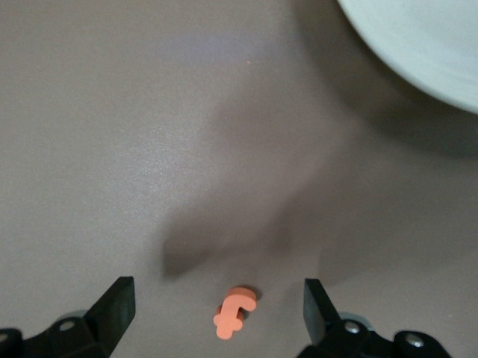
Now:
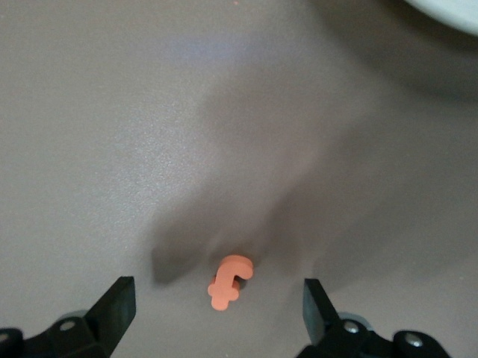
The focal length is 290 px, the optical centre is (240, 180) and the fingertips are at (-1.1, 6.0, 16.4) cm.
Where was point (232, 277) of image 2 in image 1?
[237, 309]
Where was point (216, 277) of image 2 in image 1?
[221, 308]
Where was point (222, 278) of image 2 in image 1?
[227, 309]
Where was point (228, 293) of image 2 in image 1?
[232, 323]
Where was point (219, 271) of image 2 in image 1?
[224, 303]
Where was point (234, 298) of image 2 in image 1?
[238, 328]
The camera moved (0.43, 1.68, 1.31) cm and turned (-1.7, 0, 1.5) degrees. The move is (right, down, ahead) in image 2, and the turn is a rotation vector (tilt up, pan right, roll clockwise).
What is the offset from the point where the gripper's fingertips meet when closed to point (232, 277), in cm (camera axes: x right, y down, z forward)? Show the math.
Match in image 1: (237, 309)
Lens distortion: small
Without the rotation = (237, 309) rotated by (1.7, 0, -1.5) degrees = (240, 299)
Disparity in y = 299 − 277 = 22 px
Pixels from centre = 299 − 180 = 119 px
Depth = (focal length × move down − pixels from centre × move ahead) ÷ disparity = (290 × 1.68 − 119 × 1.31) ÷ 22 = (487.2 − 155.89) ÷ 22 = 331.31 ÷ 22 = 15.1 cm
Right of the camera = (x − centre x) × depth ÷ focal length = (232 − 240) × 15.1 ÷ 290 = -0.4 cm
Down from the camera = (y − centre y) × depth ÷ focal length = (277 − 180) × 15.1 ÷ 290 = 5.1 cm
From the fingertips = (right, down, depth) − fingertips = (-0.4, 5.1, 15.1) − (-1.1, 6.0, 16.4) = (0.7, -0.9, -1.3) cm
Between the fingers? maybe
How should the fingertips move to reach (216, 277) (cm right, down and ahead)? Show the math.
Match in image 1: (221, 308)
Lens distortion: small
Without the rotation = (221, 308) rotated by (1.7, 0, -1.5) degrees = (224, 298)
Disparity in y = 298 − 277 = 21 px
Pixels from centre = 298 − 180 = 118 px
Depth = (focal length × move down − pixels from centre × move ahead) ÷ disparity = (290 × 1.68 − 118 × 1.31) ÷ 21 = (487.2 − 154.58) ÷ 21 = 332.62 ÷ 21 = 15.8 cm
Right of the camera = (x − centre x) × depth ÷ focal length = (216 − 240) × 15.8 ÷ 290 = -1.3 cm
Down from the camera = (y − centre y) × depth ÷ focal length = (277 − 180) × 15.8 ÷ 290 = 5.3 cm
From the fingertips = (right, down, depth) − fingertips = (-1.3, 5.3, 15.8) − (-1.1, 6.0, 16.4) = (-0.2, -0.7, -0.6) cm
Between the fingers? yes
